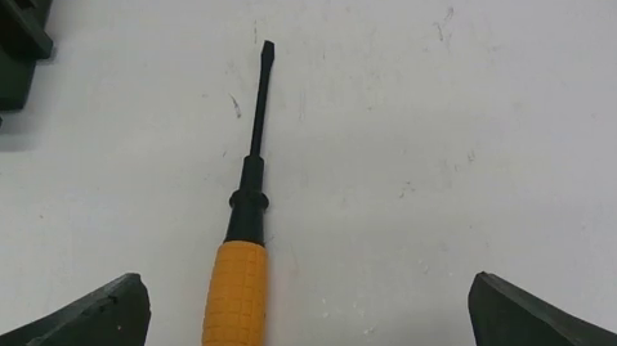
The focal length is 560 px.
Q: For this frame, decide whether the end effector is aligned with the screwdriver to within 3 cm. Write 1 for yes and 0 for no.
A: 0
